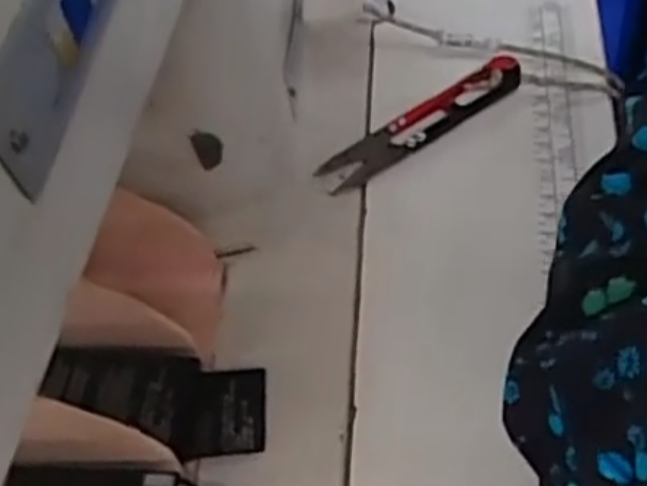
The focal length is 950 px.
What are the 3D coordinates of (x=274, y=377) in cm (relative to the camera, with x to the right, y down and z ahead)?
(-1.9, 5.1, 36.4)

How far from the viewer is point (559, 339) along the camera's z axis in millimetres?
294

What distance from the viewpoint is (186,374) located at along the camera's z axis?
13.81 inches

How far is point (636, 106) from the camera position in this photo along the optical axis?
0.346 meters

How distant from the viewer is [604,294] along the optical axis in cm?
29.8

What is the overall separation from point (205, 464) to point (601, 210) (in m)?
0.165

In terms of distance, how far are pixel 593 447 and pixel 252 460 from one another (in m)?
0.129

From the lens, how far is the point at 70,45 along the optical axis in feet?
0.661

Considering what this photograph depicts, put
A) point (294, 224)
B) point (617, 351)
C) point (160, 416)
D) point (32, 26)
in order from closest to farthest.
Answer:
point (32, 26) < point (617, 351) < point (160, 416) < point (294, 224)

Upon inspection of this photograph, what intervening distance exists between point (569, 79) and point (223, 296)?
0.189 meters

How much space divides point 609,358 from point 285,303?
156mm

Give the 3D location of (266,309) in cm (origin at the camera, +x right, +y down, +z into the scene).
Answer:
(-2.3, 2.7, 38.5)

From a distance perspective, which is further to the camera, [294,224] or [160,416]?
[294,224]

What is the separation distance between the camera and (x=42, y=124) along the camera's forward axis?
0.192 meters

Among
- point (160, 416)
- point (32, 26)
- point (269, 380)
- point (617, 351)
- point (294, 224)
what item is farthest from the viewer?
point (294, 224)

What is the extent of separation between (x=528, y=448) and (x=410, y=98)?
0.252m

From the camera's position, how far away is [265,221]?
404 millimetres

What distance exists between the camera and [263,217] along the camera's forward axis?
15.90 inches

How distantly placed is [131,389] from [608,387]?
0.167 metres

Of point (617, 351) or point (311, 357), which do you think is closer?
point (617, 351)

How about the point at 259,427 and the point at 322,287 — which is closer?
the point at 259,427

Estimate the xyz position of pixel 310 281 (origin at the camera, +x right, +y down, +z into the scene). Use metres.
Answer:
(-0.005, 0.016, 0.394)

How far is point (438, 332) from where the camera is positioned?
37.0cm
